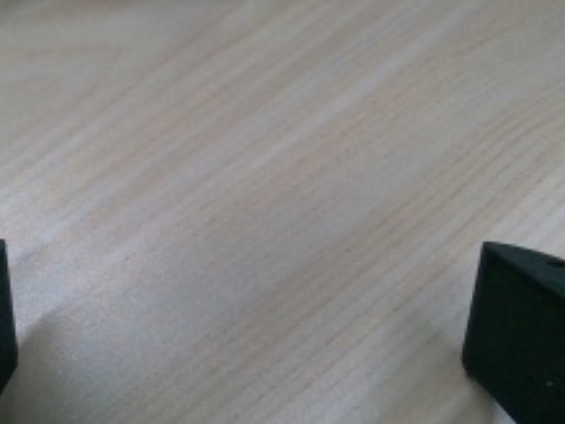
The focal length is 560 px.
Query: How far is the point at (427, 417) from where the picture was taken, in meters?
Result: 0.121 m
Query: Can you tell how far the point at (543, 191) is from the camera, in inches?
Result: 6.2 in
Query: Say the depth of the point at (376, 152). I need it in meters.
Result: 0.158 m
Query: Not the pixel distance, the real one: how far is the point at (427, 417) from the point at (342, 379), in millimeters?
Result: 19 mm
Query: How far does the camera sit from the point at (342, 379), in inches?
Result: 4.8 in
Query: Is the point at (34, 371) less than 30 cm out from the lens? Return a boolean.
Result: true
